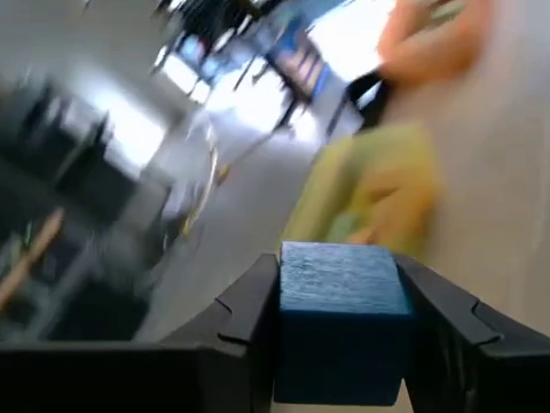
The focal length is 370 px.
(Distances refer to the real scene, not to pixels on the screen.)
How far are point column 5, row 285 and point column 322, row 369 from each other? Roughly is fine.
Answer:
300 cm.
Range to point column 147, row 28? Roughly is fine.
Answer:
394 cm.
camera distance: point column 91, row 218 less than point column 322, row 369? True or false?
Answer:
False.
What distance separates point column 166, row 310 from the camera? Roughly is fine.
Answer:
251 cm.
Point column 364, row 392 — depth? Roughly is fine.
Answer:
8 cm.
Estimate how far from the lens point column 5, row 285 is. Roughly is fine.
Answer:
246 cm.
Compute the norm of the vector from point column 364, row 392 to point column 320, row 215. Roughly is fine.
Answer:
33 cm.
